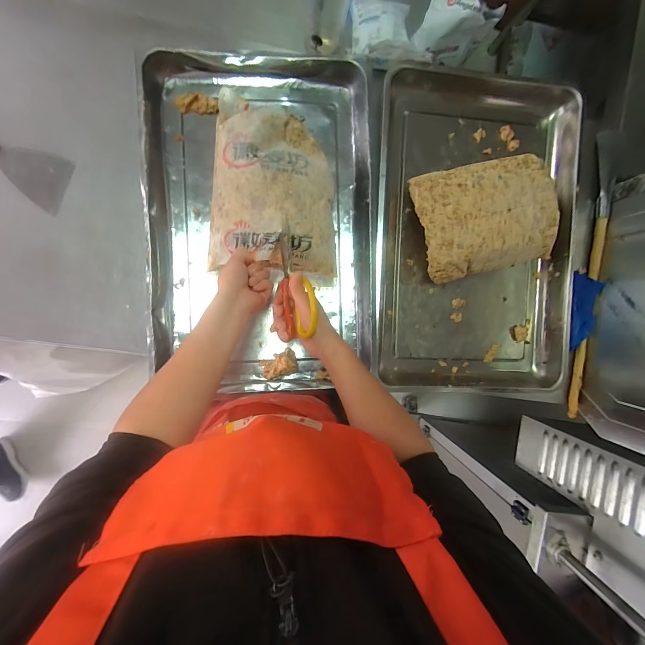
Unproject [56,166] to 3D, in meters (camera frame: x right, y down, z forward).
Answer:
(-0.457, -0.268, 0.531)

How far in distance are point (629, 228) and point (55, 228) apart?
3.490ft

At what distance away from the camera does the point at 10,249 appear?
0.525 metres

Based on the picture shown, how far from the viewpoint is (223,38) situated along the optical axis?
64.9 centimetres

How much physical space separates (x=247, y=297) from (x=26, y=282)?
1.379ft

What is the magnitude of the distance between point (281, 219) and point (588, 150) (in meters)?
0.685

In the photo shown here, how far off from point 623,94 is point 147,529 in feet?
3.800

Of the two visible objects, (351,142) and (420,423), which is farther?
(420,423)

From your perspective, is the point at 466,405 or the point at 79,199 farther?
the point at 466,405

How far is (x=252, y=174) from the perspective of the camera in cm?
46.8

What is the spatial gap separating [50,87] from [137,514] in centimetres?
68.9

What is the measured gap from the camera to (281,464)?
0.227 m

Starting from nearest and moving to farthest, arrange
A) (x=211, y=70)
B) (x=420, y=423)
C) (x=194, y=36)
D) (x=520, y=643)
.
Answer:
(x=520, y=643), (x=211, y=70), (x=194, y=36), (x=420, y=423)

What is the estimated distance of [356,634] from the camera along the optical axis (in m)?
0.157

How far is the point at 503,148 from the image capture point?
24.26 inches

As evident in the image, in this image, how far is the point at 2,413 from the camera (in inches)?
52.56

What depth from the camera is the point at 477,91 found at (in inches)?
24.23

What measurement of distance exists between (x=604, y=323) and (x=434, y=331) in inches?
13.42

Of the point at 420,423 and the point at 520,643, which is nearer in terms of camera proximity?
the point at 520,643

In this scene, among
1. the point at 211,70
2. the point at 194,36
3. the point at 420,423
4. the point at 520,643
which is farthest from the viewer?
the point at 420,423

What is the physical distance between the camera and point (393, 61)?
20.94 inches

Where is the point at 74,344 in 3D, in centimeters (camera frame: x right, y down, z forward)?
(-45.1, 4.0, 56.3)

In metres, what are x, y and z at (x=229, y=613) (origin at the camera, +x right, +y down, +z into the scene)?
(-0.049, 0.154, 0.164)
